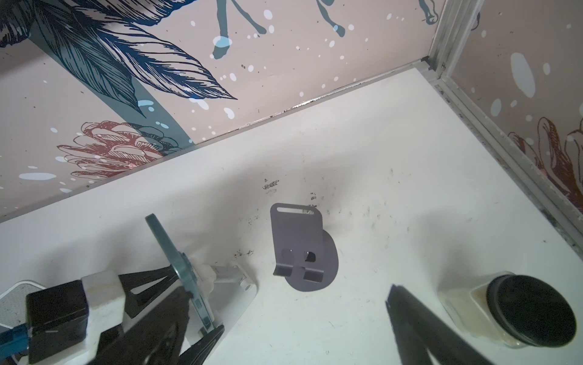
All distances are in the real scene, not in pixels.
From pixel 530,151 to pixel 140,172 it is 74.2 centimeters.
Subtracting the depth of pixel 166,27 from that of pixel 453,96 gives 8.0 centimeters.
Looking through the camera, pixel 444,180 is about 30.2 centimeters away.
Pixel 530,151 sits 32.2 centimeters from the camera.
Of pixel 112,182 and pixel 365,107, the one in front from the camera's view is pixel 365,107.
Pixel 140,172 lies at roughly 47.2 centimeters from the camera.
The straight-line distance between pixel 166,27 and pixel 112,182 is 35.6 centimeters.
